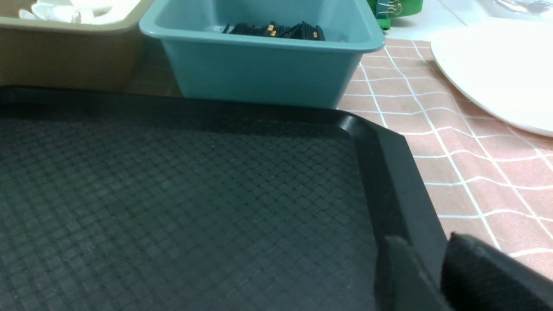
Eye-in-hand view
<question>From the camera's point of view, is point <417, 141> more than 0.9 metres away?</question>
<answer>no</answer>
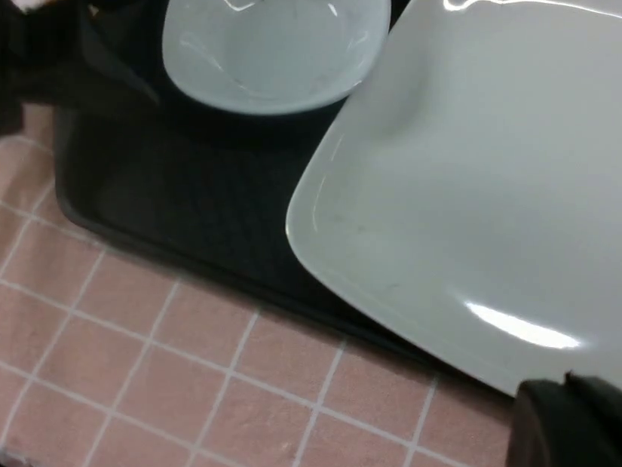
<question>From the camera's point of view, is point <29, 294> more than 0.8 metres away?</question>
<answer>no</answer>
